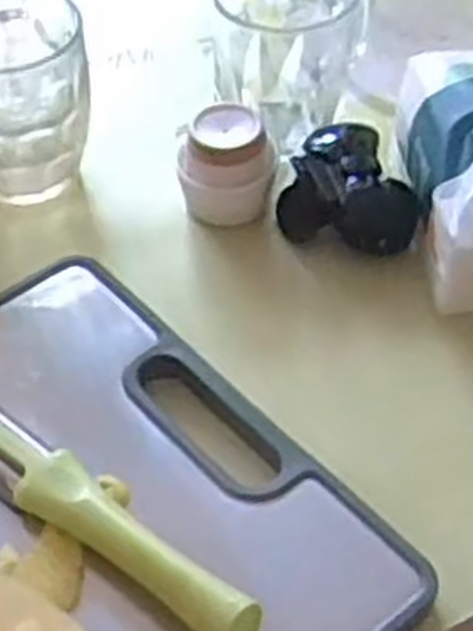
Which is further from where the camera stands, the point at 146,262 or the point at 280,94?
the point at 280,94

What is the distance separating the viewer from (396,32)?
70.5 cm

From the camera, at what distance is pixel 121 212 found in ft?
1.95

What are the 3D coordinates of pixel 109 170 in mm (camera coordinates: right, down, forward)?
(-70, -80, 609)

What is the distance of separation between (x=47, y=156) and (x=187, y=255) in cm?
8.8

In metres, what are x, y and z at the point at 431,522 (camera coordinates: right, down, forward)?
(0.083, 0.089, 0.466)

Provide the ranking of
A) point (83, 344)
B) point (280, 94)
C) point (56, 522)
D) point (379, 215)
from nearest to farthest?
point (56, 522) < point (83, 344) < point (379, 215) < point (280, 94)

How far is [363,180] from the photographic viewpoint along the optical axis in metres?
0.56

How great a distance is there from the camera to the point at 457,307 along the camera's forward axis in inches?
20.60

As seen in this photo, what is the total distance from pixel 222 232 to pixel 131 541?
0.710 feet

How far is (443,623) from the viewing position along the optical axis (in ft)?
1.40

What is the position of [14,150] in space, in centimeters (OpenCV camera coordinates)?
(-11.4, -8.5, 56.2)

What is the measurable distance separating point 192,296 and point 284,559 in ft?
0.54

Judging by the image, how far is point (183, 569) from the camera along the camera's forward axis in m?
0.40

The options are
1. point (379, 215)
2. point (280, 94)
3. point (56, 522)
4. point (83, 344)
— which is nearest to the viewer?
point (56, 522)

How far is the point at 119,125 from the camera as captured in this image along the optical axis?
62.5cm

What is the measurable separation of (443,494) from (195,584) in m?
0.14

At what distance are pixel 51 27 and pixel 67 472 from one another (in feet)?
0.91

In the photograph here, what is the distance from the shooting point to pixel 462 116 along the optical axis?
531mm

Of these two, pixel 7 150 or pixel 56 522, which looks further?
pixel 7 150

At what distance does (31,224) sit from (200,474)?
195 mm

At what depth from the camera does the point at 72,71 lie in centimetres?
55.2

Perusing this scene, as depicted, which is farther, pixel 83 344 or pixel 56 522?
pixel 83 344
